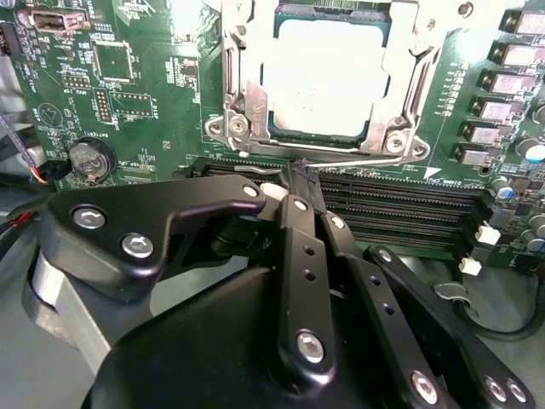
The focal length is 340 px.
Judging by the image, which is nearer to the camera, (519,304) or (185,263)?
(185,263)

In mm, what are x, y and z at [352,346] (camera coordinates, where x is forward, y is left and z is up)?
(77, -18, -33)

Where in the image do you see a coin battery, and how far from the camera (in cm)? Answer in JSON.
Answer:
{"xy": [89, 161], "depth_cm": 17.1}

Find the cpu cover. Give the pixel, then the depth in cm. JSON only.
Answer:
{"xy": [243, 95], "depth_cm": 14.2}

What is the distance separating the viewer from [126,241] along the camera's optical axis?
0.072 meters

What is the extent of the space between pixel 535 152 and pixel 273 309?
0.439ft

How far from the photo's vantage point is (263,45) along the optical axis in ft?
0.424

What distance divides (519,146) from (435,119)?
0.038 metres

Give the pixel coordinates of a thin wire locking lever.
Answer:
[352,162]

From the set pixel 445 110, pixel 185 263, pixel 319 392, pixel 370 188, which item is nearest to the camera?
pixel 319 392

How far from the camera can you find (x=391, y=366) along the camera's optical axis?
0.068 metres

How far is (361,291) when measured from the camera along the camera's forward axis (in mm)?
87

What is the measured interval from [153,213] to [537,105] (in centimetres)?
15.2

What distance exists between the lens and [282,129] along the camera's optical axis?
14.7cm

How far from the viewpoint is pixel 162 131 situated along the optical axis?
16.3 centimetres

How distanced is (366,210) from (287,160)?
0.048 metres

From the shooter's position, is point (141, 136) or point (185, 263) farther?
point (141, 136)

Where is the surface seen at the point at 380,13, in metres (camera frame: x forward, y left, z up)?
(0.120, -0.039, 0.068)

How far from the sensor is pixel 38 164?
0.202 metres

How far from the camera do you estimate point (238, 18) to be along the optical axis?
0.413ft
